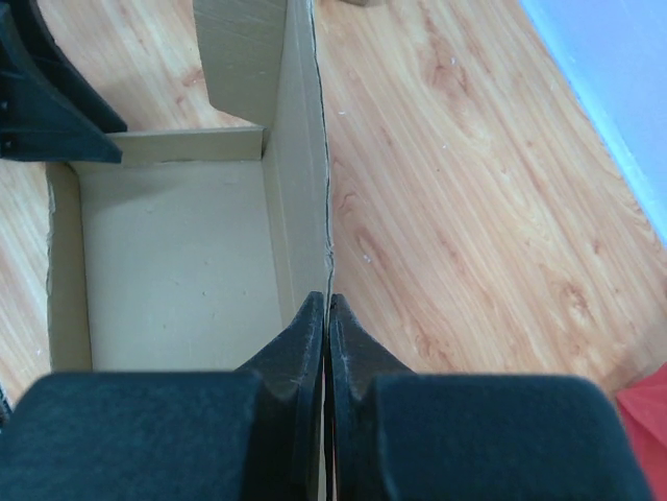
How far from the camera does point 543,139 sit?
1.635ft

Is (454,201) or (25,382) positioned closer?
(25,382)

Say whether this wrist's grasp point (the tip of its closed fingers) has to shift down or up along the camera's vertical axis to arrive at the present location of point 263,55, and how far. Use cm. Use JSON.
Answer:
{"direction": "up", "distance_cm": 14.1}

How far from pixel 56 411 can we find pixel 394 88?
0.49 m

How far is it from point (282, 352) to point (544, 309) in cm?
45.5

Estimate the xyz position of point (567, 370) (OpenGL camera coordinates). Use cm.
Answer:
(27.0, -13.9, -45.7)

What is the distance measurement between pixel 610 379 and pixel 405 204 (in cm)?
31.4

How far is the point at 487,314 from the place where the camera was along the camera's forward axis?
449mm

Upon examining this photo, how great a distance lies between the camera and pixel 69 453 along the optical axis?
30mm

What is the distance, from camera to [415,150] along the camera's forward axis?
1.522 feet

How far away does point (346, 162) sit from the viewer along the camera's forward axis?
446 mm

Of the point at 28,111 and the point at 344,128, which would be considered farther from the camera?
the point at 344,128

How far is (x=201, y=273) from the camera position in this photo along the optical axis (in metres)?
0.40

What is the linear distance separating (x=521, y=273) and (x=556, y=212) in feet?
0.30

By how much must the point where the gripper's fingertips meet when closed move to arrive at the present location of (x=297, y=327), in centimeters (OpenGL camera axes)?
(-0.2, -0.1, 4.1)

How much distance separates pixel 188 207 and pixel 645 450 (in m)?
0.54

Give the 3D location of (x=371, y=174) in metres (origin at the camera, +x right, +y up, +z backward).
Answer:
(0.045, 0.081, -0.450)

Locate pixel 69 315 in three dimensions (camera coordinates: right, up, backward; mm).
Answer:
(-225, -58, -345)

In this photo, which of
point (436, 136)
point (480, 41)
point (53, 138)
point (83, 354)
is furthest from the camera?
point (480, 41)

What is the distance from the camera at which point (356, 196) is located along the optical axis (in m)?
0.44

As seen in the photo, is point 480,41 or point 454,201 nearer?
point 454,201

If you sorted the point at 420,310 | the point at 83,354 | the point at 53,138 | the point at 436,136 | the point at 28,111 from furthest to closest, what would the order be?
1. the point at 436,136
2. the point at 420,310
3. the point at 83,354
4. the point at 53,138
5. the point at 28,111

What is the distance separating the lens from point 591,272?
48.2 centimetres

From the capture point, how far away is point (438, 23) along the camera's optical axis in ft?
1.63

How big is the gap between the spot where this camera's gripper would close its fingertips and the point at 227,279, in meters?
0.27

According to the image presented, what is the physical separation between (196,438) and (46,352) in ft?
1.39

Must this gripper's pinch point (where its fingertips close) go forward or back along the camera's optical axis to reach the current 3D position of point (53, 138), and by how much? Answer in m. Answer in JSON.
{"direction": "forward", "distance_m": 0.149}
